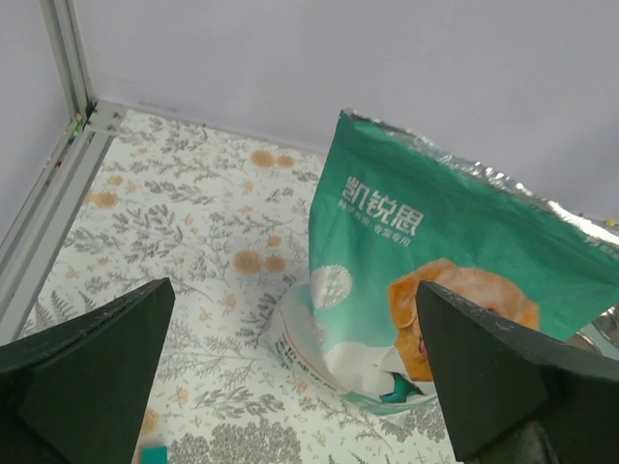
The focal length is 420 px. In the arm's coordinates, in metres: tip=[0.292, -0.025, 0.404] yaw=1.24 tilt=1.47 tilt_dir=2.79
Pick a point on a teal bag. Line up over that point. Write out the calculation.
Teal bag: at (421, 217)
Spot straight below the gripper: (210, 443)
Gap right in the image ≈ 0.110 m
Gap up in the image ≈ 0.108 m
Image right, in the arm's axes = (cos(yaw), sin(yaw)) = (cos(1.24), sin(1.24)) = (0.325, 0.946)
Image up, in the arm's axes = (-sin(yaw), cos(yaw)) = (-0.946, 0.325)
Move = gap right × image right + gap up × image up = 0.110 × (0.325, 0.946) + 0.108 × (-0.946, 0.325) = (-0.066, 0.139) m
New position = tip + move = (0.292, -0.025) + (-0.066, 0.139) = (0.226, 0.114) m
Length of the move = √((-0.066)² + 0.139²) = 0.154 m
Lined up already (within 0.02 m)? 0.154 ≥ 0.02, so no
